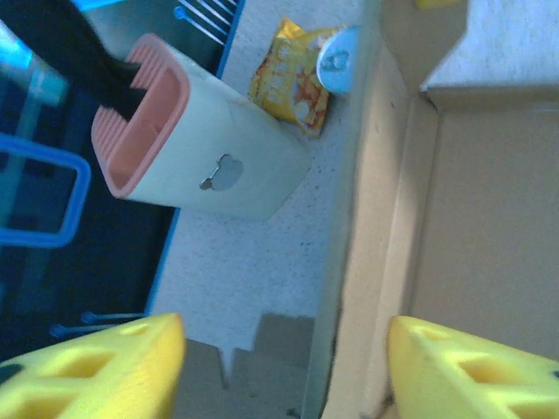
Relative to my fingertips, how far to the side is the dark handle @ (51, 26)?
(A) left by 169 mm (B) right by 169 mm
(A) left by 169 mm
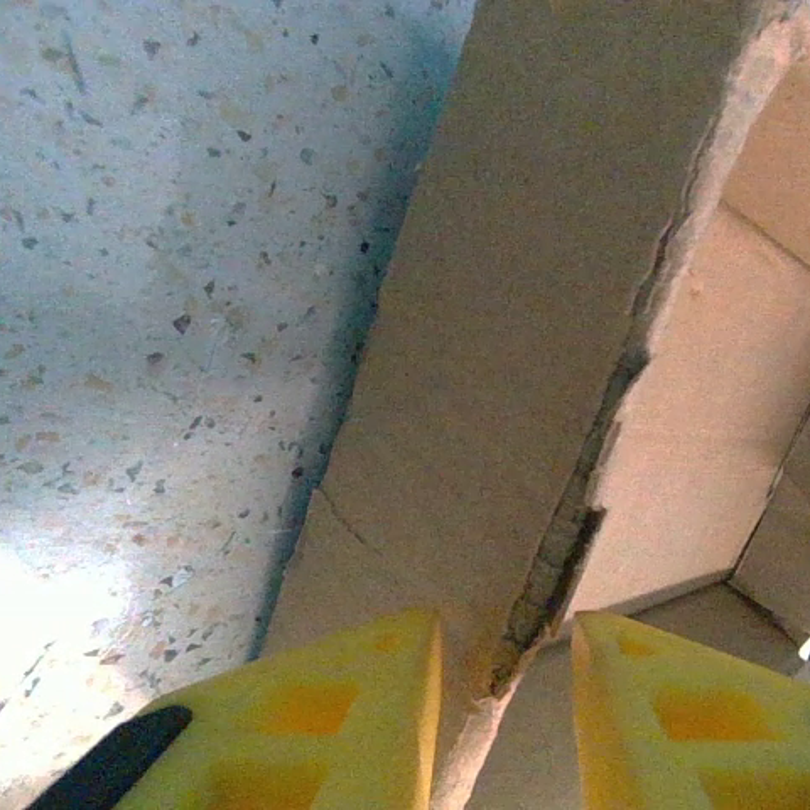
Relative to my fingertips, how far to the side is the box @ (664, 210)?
right by 19 mm
